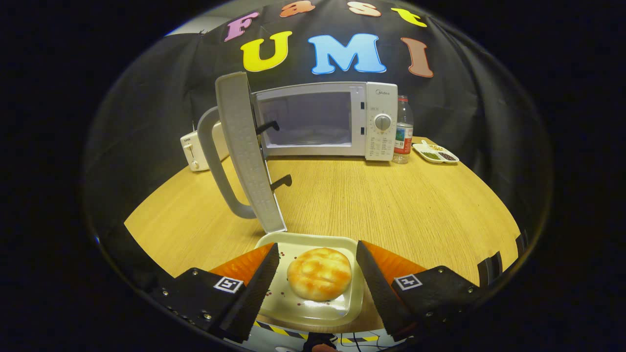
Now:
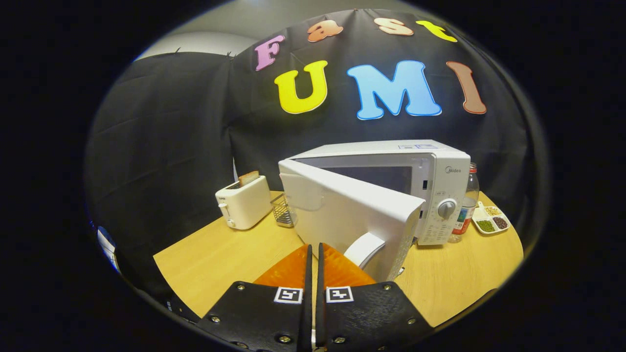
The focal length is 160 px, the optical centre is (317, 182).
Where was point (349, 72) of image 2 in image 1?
[310, 40]
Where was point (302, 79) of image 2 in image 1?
[266, 45]
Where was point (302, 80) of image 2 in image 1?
[266, 46]
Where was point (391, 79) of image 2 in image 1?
[345, 45]
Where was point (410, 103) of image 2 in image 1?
[359, 62]
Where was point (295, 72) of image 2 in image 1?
[261, 40]
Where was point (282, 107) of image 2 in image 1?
[245, 67]
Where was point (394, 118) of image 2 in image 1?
[344, 73]
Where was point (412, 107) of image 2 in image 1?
[360, 66]
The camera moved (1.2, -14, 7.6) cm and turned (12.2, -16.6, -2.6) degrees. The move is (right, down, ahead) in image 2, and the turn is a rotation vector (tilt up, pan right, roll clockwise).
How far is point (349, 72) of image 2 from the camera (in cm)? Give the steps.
Match in image 1: (310, 40)
Lens distortion: too large to triangulate
Depth ≈ 52.9 cm
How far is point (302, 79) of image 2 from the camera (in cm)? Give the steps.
Match in image 1: (266, 45)
Lens distortion: too large to triangulate
Depth ≈ 63.4 cm
